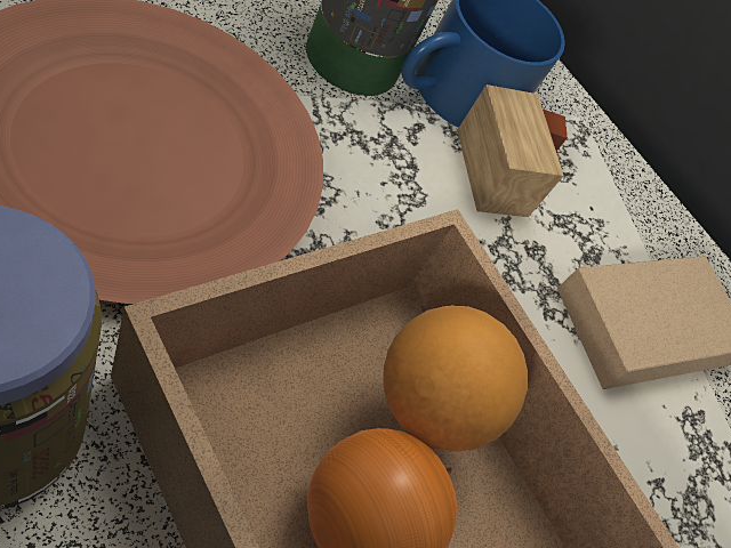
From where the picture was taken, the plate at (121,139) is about 49.7 cm away.
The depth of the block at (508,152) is 54.2 cm.
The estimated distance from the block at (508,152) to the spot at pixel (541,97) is 15.9 cm.
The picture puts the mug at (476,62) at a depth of 56.8 cm.
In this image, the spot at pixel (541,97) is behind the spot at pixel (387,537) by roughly 32.5 cm.
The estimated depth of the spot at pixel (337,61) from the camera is 57.7 cm.
